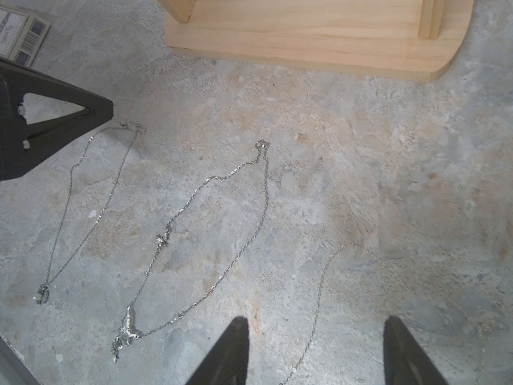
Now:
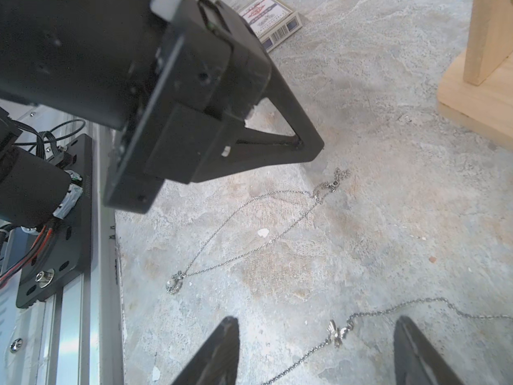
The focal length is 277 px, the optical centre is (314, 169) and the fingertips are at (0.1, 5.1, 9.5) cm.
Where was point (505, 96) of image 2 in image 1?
[204, 22]
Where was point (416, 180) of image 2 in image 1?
[177, 112]
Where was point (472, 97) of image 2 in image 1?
[186, 32]
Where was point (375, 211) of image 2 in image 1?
[160, 149]
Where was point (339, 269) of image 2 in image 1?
[151, 202]
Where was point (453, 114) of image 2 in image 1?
[182, 51]
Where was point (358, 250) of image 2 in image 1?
[159, 181]
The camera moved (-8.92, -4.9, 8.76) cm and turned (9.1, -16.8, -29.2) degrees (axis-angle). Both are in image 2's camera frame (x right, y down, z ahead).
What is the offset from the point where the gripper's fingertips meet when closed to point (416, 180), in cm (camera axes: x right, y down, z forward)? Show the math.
In image 1: (177, 112)
Lens distortion: small
With the camera's turn undone = (177, 112) rotated by (-9.1, 16.8, 29.2) degrees = (296, 124)
Disparity in x = 296 - 416 = -120 px
Pixels from centre = 296 - 314 = -18 px
Depth = (focal length · move right - pixels from centre · move ahead) / disparity = (277 · (-8.92) - (-18) · 8.76) / (-120) = (-2470.84 - (-157.68)) / (-120) = -2313.16 / (-120) = 19.3 cm
Right of the camera = (x - centre x) · depth / focal length = (416 - 314) · 19.3 / 277 = 7.1 cm
Down from the camera = (y - centre y) · depth / focal length = (180 - 169) · 19.3 / 277 = 0.8 cm
Offset = (right, down, depth) - fingertips = (7.1, 0.8, 19.3) - (0.1, 5.1, 9.5) = (7.0, -4.3, 9.8) cm
Is that point where the fingertips would close? no
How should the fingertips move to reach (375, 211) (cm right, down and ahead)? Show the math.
In image 1: (160, 149)
Lens distortion: small
With the camera's turn undone = (160, 149) rotated by (-9.1, 16.8, 29.2) degrees = (267, 146)
Disparity in x = 267 - 375 = -108 px
Pixels from centre = 267 - 314 = -47 px
Depth = (focal length · move right - pixels from centre · move ahead) / disparity = (277 · (-8.92) - (-47) · 8.76) / (-108) = (-2470.84 - (-411.72)) / (-108) = -2059.12 / (-108) = 19.1 cm
Right of the camera ≈ 4.2 cm
Down from the camera ≈ 2.7 cm
Offset = (right, down, depth) - fingertips = (4.2, 2.7, 19.1) - (0.1, 5.1, 9.5) = (4.1, -2.4, 9.6) cm
Is that point where the fingertips would close? no
